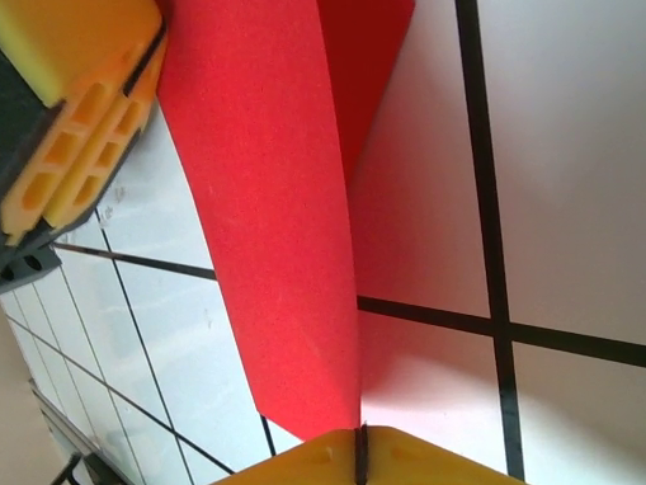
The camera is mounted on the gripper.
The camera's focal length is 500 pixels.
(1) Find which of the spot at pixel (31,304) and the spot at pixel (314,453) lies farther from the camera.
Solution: the spot at pixel (31,304)
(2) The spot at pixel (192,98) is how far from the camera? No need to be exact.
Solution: approx. 5 inches
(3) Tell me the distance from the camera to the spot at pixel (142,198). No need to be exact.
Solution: approx. 8 inches
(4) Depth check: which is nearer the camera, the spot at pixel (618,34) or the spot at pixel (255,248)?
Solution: the spot at pixel (618,34)
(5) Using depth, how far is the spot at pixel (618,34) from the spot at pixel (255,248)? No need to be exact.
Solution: approx. 4 inches
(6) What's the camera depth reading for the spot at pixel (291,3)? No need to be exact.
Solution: approx. 4 inches
